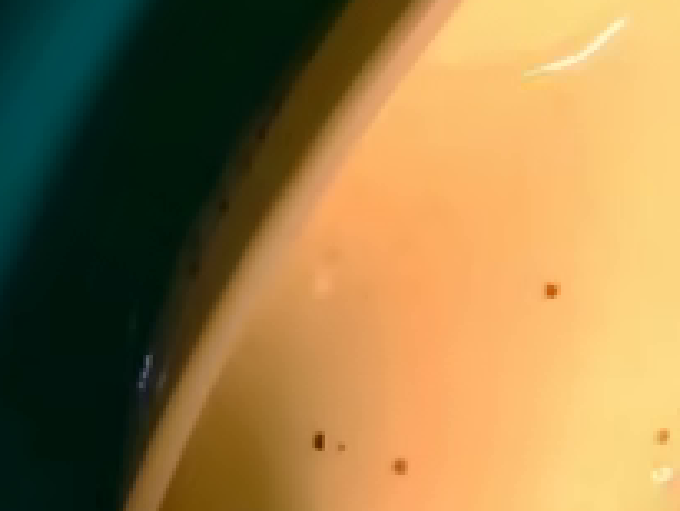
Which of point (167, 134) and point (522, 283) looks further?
point (522, 283)

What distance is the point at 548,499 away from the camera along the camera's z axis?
10.8 cm

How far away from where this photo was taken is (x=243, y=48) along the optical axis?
72 mm

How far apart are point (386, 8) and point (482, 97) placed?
1.4 cm

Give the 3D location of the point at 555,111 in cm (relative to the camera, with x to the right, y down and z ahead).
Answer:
(1.7, -1.2, 8.8)

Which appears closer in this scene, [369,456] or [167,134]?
[167,134]

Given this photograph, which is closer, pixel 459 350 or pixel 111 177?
pixel 111 177

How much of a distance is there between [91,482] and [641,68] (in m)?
0.055

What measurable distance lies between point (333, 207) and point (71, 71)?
2.3cm

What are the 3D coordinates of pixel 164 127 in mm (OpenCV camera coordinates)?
(-12, -9, 73)

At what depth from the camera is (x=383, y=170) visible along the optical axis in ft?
0.272

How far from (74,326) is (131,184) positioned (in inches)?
0.45

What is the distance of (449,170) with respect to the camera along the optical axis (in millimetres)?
86

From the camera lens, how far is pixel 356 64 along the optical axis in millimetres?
74

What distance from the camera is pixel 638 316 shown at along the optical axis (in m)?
0.104

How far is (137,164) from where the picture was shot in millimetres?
73

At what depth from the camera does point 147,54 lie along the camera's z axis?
0.228 feet

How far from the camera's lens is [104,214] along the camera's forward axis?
0.241ft

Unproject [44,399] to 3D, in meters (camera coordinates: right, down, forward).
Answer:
(-0.022, 0.011, 0.078)

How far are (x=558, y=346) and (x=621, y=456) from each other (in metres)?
0.018
